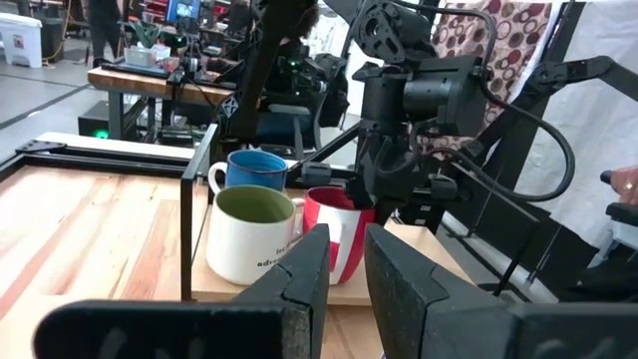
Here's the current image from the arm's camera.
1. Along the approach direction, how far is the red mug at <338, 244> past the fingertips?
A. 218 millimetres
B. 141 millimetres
A
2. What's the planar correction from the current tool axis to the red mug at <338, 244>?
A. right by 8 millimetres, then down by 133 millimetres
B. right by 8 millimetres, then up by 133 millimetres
A
